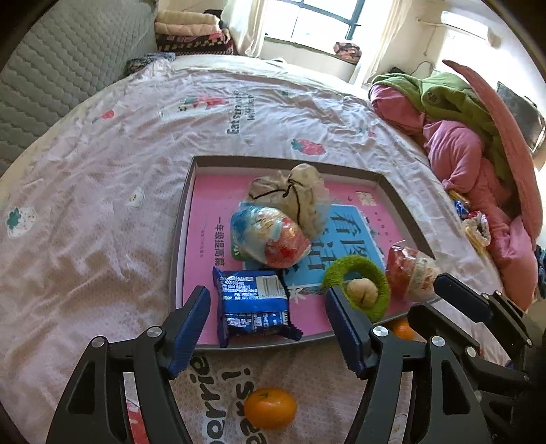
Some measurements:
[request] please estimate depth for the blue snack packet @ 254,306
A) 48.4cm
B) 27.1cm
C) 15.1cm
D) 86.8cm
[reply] C
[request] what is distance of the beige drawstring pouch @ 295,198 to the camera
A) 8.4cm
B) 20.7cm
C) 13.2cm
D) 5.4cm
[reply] B
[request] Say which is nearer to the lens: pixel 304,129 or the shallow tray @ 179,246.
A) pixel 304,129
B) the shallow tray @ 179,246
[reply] B
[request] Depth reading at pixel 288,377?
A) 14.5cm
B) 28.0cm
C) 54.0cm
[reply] A
